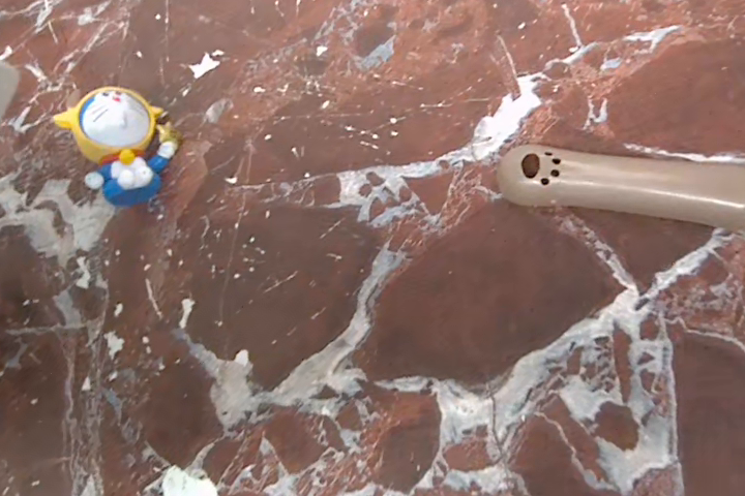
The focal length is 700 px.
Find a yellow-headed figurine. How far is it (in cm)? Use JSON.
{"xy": [125, 140], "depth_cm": 26.6}
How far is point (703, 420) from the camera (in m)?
0.216
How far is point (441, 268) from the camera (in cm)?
24.8
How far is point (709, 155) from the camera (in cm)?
24.9
